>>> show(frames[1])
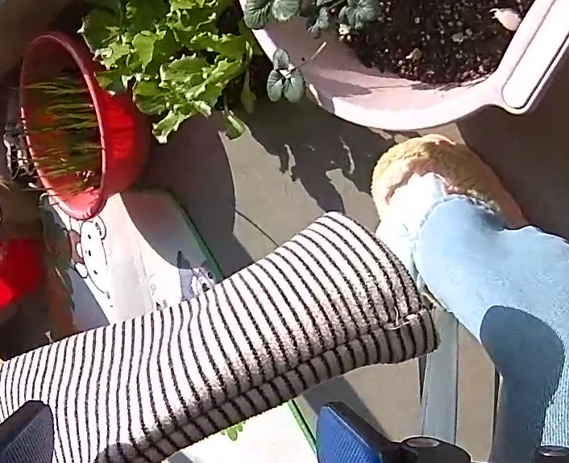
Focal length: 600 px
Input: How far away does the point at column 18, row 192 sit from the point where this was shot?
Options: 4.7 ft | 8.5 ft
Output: 4.7 ft
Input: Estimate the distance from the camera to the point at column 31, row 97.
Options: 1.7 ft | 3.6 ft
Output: 3.6 ft
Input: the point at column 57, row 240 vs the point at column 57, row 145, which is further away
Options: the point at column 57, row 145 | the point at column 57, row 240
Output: the point at column 57, row 240
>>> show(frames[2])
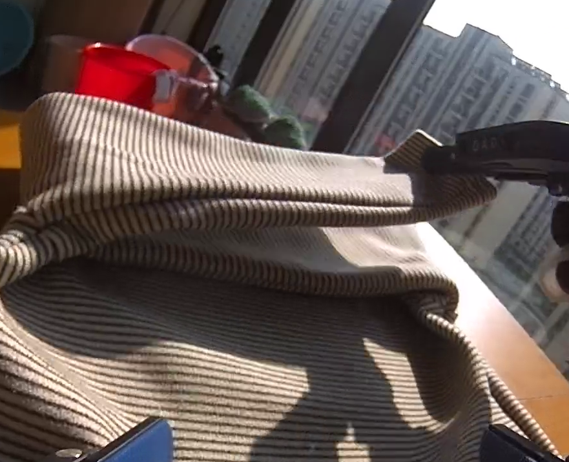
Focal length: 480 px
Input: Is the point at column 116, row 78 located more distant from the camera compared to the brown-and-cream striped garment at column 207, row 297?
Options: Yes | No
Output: Yes
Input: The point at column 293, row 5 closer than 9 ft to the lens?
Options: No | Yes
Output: Yes
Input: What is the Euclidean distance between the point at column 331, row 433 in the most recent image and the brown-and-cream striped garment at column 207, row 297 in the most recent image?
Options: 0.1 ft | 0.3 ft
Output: 0.3 ft
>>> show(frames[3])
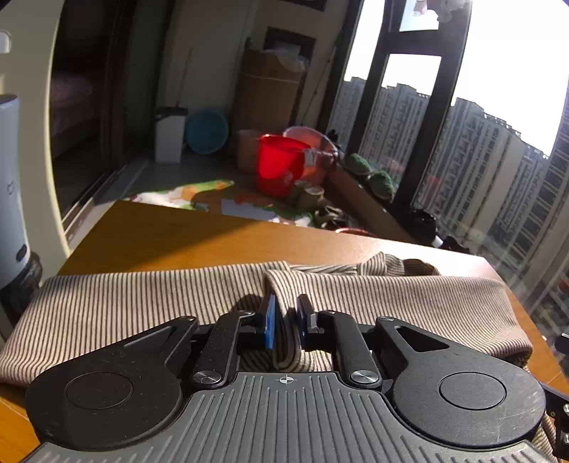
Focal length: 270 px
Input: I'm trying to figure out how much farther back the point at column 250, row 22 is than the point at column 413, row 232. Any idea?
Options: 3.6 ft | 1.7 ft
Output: 1.7 ft
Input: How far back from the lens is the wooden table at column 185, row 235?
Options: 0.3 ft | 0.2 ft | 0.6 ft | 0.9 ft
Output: 0.9 ft
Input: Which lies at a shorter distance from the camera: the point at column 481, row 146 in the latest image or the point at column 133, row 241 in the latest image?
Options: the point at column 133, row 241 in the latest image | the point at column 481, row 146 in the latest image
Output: the point at column 133, row 241 in the latest image
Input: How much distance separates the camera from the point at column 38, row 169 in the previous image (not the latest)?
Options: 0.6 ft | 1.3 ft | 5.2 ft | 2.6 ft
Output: 0.6 ft
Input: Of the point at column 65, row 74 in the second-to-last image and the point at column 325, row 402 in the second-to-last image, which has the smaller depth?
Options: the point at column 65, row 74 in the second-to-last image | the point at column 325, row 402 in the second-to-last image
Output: the point at column 325, row 402 in the second-to-last image
